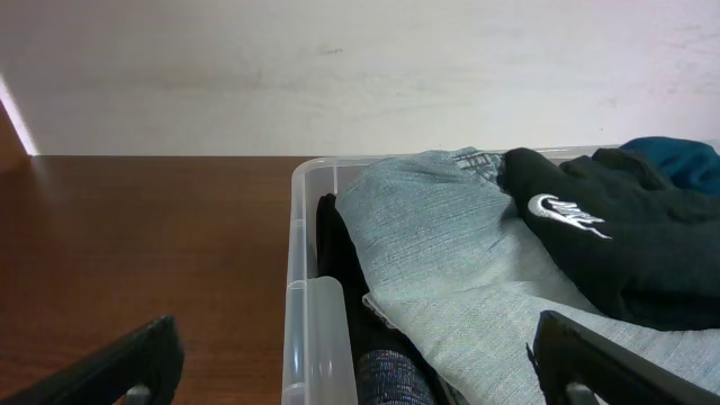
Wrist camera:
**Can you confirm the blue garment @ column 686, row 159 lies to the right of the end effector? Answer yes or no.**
yes

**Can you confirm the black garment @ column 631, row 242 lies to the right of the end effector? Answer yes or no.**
yes

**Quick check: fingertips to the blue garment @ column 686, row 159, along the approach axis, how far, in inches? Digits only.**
7.6

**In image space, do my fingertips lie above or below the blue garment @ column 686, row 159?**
below

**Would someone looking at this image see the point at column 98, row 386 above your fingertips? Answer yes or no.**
no

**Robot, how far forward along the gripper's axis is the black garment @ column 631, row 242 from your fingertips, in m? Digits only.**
0.066

